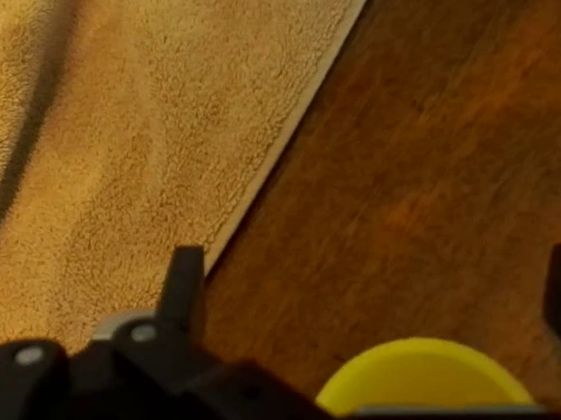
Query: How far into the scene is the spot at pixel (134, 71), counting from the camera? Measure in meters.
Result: 0.314 meters
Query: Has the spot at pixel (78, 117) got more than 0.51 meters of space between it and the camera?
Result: No
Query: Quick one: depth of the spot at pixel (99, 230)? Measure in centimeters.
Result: 29.1 centimeters
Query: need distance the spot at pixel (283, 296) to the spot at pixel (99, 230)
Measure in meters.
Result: 0.106 meters
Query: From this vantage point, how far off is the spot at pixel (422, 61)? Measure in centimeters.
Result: 23.3 centimeters
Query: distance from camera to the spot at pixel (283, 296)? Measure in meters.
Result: 0.229 meters
